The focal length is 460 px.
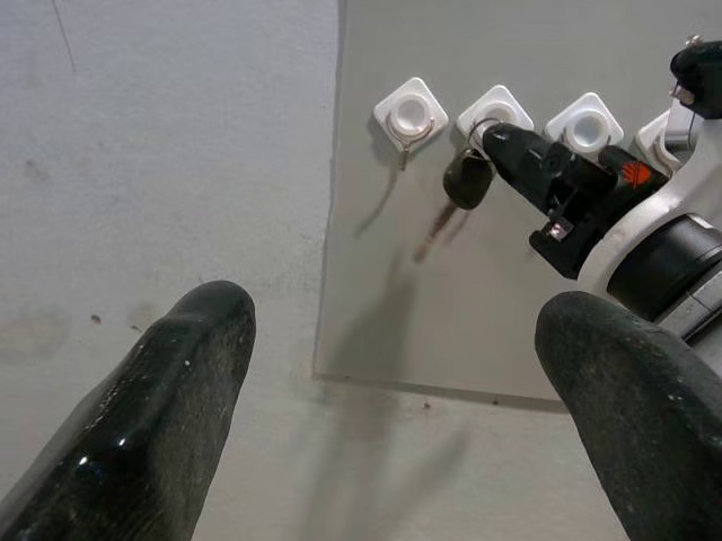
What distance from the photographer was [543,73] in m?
0.32

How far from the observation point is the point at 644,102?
31.2 cm

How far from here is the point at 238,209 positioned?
1.150 ft

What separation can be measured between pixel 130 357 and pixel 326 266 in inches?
11.16

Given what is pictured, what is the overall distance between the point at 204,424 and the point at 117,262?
1.115ft

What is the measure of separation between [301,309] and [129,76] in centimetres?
21.6

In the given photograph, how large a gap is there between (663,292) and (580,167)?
0.218 ft

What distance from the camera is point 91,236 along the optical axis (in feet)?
1.19

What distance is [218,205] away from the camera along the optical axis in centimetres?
35.1

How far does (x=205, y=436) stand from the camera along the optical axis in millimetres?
73

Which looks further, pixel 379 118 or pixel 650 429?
pixel 379 118

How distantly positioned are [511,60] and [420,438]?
0.959 ft

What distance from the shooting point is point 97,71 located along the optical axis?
1.114 ft

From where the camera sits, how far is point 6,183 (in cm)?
35.8

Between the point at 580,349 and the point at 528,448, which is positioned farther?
the point at 528,448

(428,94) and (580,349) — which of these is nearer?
(580,349)

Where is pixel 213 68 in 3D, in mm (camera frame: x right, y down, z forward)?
(-113, -146, 334)

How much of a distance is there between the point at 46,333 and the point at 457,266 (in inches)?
13.31

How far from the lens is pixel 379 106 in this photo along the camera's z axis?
1.068 feet

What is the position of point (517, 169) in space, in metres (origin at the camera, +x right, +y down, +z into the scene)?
(0.078, -0.052, 0.242)

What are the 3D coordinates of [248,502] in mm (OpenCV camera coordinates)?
(-103, 200, 392)
